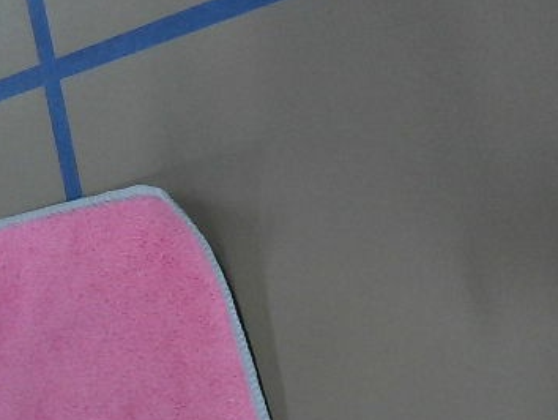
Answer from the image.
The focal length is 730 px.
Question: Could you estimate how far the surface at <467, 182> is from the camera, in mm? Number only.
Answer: 263

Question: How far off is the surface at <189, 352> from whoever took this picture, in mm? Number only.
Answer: 317

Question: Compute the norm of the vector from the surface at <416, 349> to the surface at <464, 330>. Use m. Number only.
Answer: 0.02

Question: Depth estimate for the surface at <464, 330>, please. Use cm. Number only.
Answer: 27

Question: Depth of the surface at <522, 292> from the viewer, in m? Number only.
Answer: 0.26

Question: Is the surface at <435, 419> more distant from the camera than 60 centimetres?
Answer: No.

